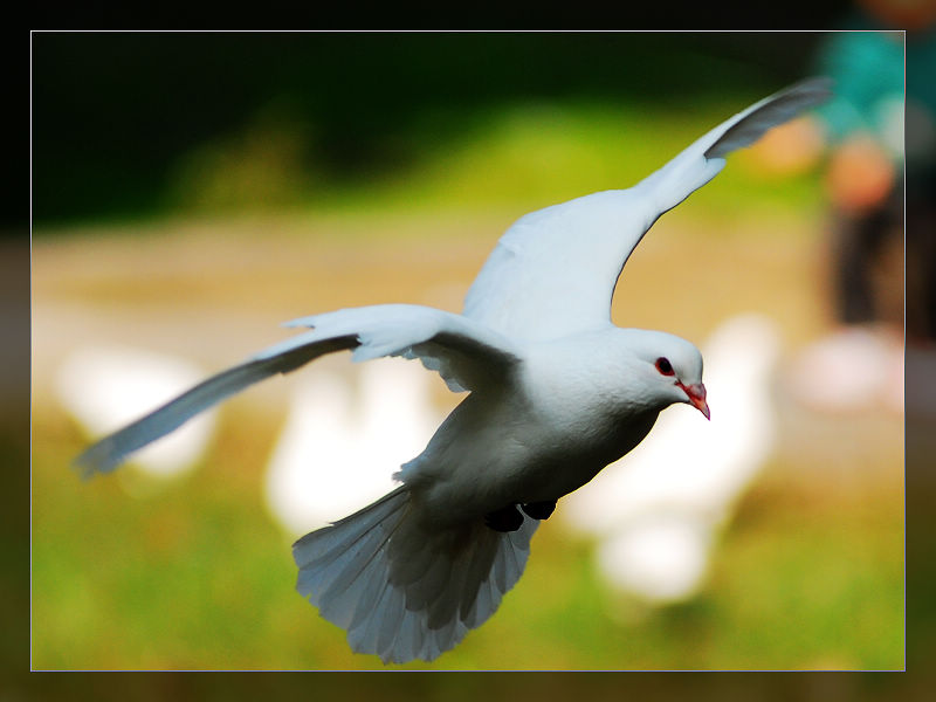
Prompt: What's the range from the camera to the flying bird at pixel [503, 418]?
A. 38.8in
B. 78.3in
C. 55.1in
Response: A

